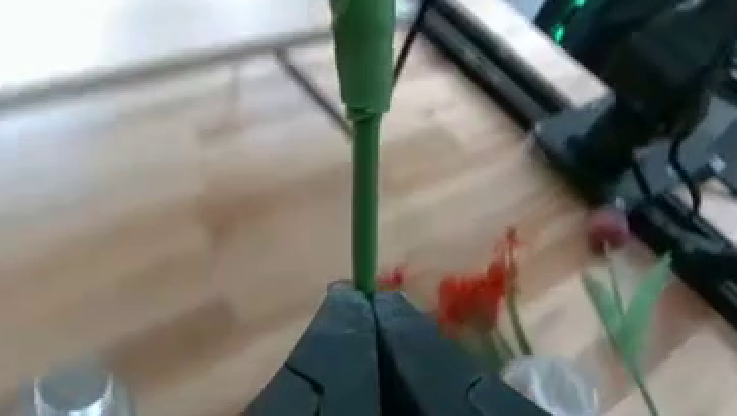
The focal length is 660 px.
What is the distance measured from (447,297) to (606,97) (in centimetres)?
37.4

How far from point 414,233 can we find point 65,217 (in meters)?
0.278

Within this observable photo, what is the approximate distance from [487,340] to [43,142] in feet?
1.232

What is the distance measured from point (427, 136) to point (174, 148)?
0.250 m

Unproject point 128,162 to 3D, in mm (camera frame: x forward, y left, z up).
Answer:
(506, 192, 36)

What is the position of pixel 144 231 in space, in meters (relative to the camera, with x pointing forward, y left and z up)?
(0.469, 0.165, -0.017)

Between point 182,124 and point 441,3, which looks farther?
point 441,3

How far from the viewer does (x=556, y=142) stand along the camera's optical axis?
676mm

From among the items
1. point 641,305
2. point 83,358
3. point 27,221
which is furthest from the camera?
point 641,305

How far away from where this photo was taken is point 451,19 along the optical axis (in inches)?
31.42

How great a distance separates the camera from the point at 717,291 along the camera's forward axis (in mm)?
619

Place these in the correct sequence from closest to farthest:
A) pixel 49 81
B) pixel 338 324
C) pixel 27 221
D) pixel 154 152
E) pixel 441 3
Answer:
1. pixel 338 324
2. pixel 49 81
3. pixel 27 221
4. pixel 154 152
5. pixel 441 3

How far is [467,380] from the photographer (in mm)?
74

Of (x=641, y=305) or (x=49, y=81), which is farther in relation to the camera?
(x=641, y=305)

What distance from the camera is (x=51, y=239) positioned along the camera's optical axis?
438 mm

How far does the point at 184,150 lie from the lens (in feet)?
1.753

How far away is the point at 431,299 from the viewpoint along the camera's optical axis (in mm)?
518

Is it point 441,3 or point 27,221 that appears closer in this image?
point 27,221

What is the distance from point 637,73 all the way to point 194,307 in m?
0.437

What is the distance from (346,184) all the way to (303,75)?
0.146 meters

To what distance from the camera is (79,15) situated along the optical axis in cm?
37.5

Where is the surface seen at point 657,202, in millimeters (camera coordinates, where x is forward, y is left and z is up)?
(669, -283, 5)

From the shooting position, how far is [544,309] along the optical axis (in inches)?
21.71
